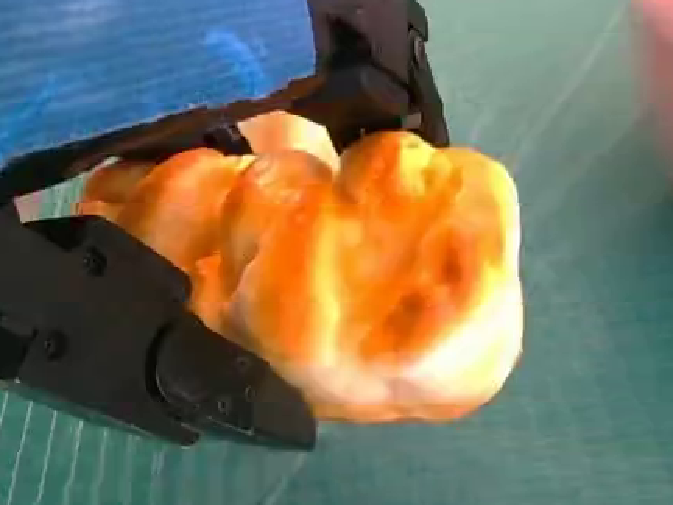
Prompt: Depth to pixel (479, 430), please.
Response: 7.4 in

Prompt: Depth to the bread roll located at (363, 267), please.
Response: 4.6 in

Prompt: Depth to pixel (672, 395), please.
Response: 7.4 in

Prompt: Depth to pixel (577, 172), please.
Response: 9.8 in

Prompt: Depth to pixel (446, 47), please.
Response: 12.3 in

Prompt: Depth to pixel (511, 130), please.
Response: 10.6 in

